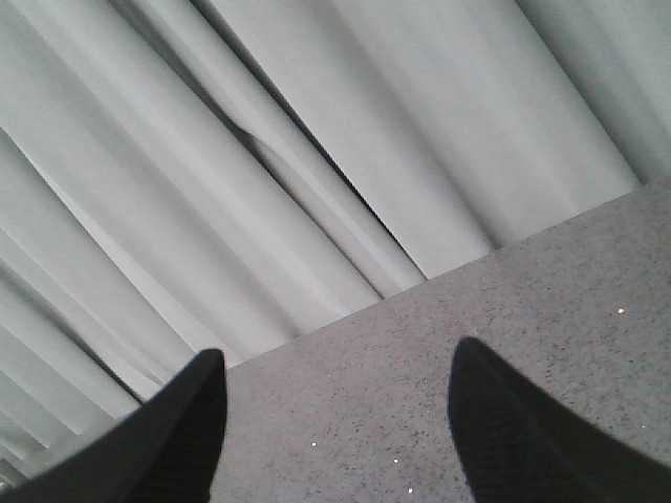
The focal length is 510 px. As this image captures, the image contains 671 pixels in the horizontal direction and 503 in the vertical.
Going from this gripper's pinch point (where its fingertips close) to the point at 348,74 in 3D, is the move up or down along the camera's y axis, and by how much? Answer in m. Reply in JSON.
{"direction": "up", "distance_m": 0.214}

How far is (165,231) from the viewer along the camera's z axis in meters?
0.76

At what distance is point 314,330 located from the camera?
0.79 meters

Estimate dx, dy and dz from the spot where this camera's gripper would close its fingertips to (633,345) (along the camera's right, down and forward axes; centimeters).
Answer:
(21.7, 4.6, 26.6)

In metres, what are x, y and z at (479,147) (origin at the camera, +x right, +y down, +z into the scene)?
(0.159, -0.106, 0.583)

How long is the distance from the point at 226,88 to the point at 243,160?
0.10m

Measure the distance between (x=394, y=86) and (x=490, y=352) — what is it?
0.51 meters

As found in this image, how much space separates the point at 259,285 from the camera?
79.5cm

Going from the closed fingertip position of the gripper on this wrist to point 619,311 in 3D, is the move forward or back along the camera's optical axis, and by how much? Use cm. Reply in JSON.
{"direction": "forward", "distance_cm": 30.2}

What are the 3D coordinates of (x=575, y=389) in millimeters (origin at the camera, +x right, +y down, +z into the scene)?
(176, 111, 386)

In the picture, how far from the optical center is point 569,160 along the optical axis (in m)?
0.54

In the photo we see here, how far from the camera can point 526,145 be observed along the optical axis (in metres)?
0.55

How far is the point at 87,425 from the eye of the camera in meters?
1.12

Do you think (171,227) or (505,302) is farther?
(171,227)

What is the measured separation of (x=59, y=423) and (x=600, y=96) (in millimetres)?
1214

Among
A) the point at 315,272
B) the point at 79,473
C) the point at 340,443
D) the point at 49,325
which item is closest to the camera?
the point at 79,473

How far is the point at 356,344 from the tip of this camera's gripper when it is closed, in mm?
558

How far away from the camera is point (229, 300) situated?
2.632ft

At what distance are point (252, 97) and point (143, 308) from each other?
17.81 inches

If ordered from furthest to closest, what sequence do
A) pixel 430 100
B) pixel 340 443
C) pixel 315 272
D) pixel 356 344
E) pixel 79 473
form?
pixel 315 272 → pixel 356 344 → pixel 430 100 → pixel 340 443 → pixel 79 473

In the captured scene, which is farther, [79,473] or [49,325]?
[49,325]

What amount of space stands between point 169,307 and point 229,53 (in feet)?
1.41

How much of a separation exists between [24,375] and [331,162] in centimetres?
85.3

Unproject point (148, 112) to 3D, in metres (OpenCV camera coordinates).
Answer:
(-0.245, -0.164, 0.662)

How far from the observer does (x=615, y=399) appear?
1.169 feet

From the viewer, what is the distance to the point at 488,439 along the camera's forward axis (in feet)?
0.30

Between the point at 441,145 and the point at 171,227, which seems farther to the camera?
the point at 171,227
